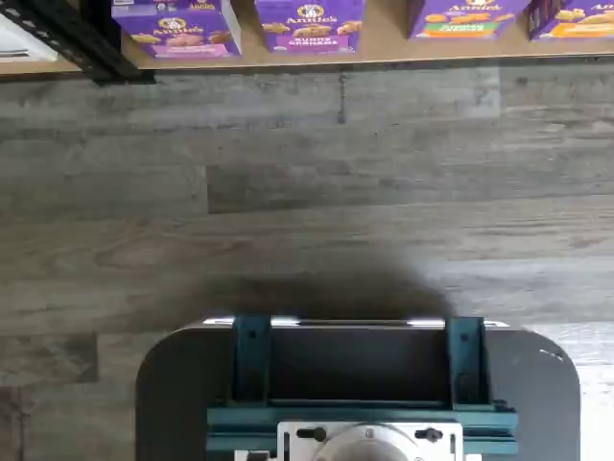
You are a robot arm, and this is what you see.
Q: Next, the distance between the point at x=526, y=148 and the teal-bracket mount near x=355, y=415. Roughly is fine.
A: 613 millimeters.
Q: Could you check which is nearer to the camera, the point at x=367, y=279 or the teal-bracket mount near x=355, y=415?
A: The teal-bracket mount near x=355, y=415.
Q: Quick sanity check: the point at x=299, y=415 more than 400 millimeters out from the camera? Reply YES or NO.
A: YES.
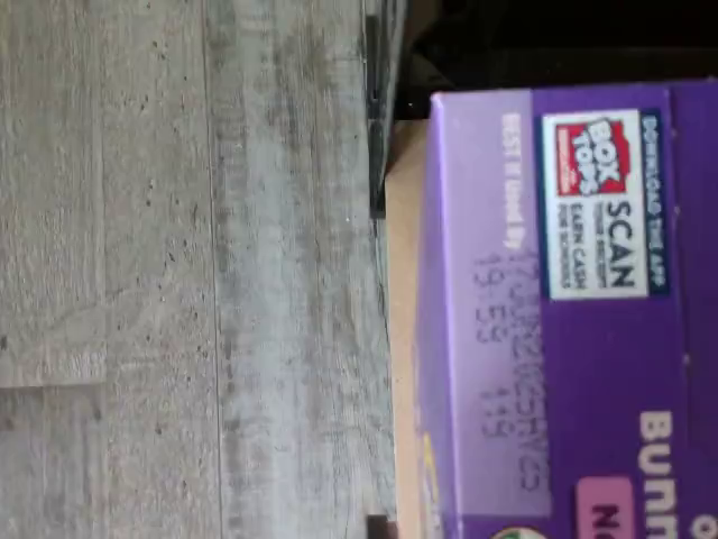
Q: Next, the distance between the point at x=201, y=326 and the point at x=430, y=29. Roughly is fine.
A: 200 millimeters.
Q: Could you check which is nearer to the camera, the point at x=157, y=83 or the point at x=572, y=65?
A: The point at x=572, y=65.
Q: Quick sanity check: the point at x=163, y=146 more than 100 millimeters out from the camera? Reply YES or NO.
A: YES.
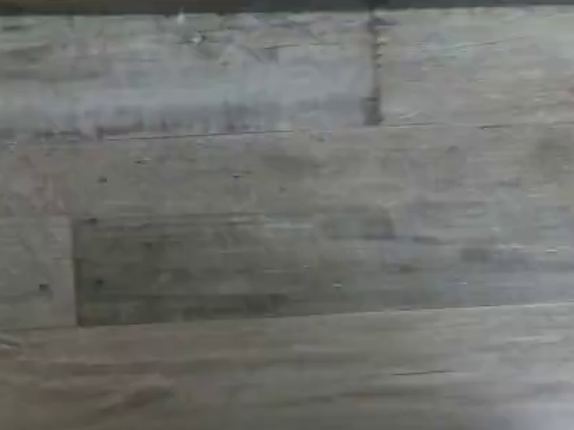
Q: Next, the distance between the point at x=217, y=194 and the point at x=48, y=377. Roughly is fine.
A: 189 millimeters.
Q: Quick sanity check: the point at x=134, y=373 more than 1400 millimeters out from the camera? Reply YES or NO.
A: NO.
